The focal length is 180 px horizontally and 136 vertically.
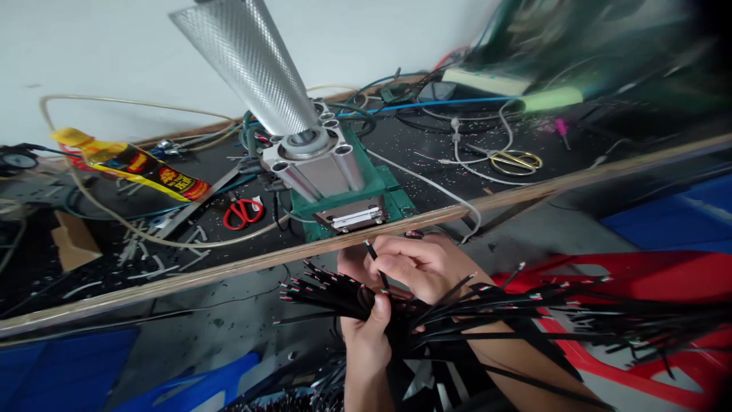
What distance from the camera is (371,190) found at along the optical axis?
14.9 centimetres

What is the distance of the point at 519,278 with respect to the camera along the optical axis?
642mm

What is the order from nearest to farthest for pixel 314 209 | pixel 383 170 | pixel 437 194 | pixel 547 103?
1. pixel 314 209
2. pixel 437 194
3. pixel 383 170
4. pixel 547 103

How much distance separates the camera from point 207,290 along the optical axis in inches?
41.11

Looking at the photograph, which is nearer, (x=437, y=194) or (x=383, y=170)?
(x=437, y=194)

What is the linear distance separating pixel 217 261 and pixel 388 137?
0.478 metres

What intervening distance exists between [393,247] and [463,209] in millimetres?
158

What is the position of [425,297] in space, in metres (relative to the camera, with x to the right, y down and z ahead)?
(0.058, 0.113, 0.165)

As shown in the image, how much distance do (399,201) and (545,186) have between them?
0.734 ft

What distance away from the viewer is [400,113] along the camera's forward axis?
1.624ft

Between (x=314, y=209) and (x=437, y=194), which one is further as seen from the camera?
(x=437, y=194)

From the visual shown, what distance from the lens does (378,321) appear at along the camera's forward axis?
7.39 inches

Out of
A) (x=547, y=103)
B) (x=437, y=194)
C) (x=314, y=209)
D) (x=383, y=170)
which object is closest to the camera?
(x=314, y=209)

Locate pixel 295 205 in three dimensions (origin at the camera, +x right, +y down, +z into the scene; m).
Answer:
(-0.058, 0.000, 0.153)

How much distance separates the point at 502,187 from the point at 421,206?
0.471 ft

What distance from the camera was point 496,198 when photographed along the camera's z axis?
0.275m

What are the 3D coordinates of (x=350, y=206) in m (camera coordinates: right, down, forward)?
(-0.013, 0.002, 0.198)

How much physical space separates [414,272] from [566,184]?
320 mm

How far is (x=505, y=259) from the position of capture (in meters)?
0.858

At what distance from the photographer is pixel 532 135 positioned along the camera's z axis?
36.6 centimetres

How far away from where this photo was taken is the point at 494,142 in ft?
1.213

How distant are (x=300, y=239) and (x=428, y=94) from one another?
59.1cm
